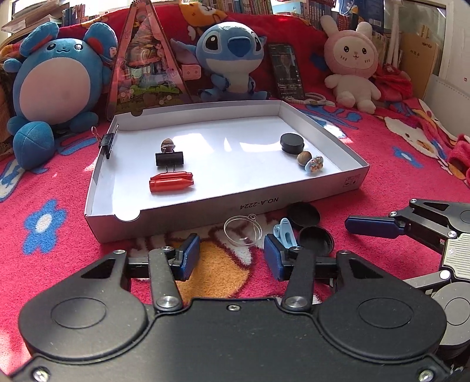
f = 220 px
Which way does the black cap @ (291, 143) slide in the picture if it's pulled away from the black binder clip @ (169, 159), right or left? right
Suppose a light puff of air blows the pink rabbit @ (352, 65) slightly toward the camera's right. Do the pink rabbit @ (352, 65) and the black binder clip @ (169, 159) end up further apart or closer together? further apart
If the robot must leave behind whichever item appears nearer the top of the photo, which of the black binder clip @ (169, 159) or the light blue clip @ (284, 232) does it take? the light blue clip
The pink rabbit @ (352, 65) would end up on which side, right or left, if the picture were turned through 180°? left
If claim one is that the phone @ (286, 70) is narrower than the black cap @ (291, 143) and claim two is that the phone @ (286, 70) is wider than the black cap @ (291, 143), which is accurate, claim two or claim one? claim two
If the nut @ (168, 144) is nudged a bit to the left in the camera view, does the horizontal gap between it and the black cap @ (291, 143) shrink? no
